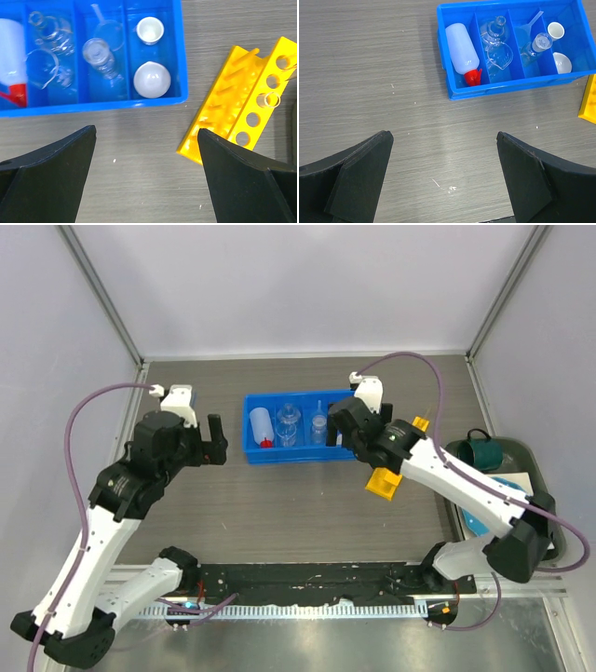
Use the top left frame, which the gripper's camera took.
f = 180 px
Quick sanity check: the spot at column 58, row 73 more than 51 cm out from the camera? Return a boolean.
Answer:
False
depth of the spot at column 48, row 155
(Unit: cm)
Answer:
It's roughly 8.7 cm from the lens.
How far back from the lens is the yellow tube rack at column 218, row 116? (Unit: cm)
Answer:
33.4 cm, roughly.
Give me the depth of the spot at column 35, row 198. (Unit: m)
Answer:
Looks like 0.072 m.
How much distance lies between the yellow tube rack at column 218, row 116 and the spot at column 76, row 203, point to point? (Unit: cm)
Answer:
Approximately 28.5 cm.
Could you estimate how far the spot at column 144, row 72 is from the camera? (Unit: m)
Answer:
It's about 0.330 m away.
